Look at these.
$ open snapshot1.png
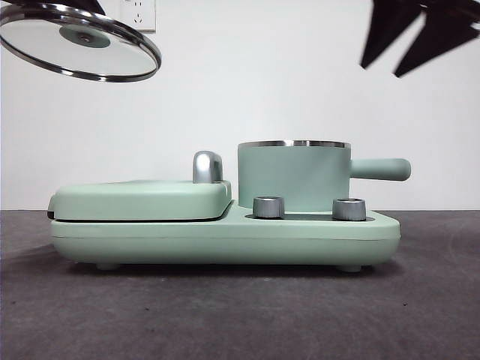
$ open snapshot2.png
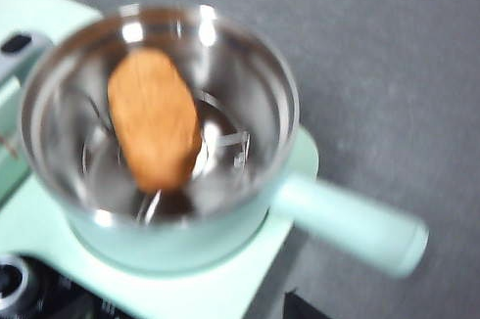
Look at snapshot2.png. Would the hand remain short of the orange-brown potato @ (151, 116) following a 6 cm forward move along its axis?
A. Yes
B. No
A. Yes
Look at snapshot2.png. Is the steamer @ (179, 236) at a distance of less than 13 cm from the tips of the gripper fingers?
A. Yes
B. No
A. Yes
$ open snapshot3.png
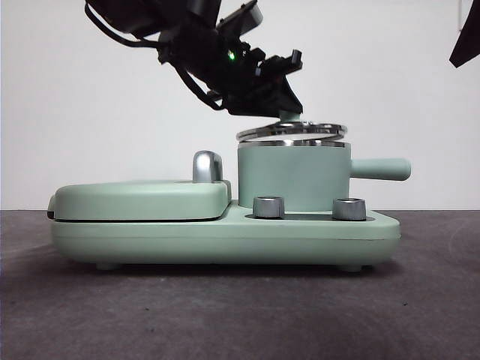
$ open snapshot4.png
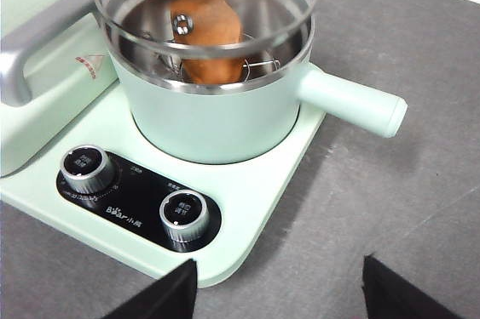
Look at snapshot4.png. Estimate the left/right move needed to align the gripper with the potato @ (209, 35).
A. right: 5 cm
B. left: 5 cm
B. left: 5 cm
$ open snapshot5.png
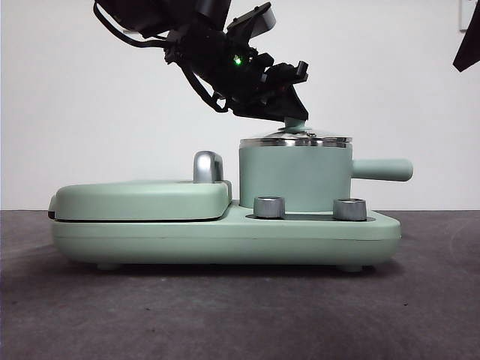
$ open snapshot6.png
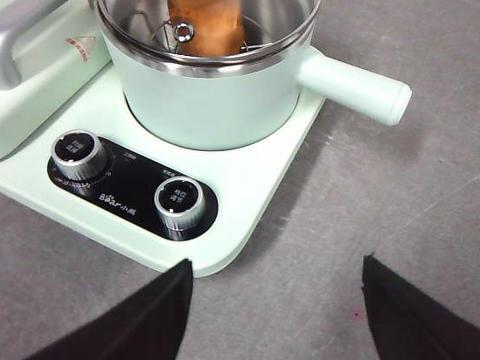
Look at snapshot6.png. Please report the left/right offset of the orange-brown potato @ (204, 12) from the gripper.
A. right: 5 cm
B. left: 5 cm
B. left: 5 cm
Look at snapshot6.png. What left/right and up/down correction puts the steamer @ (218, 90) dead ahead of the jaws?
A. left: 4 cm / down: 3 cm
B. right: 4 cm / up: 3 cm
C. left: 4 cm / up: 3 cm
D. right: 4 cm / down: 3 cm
C. left: 4 cm / up: 3 cm
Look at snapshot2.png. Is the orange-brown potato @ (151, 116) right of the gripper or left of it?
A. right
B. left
B. left
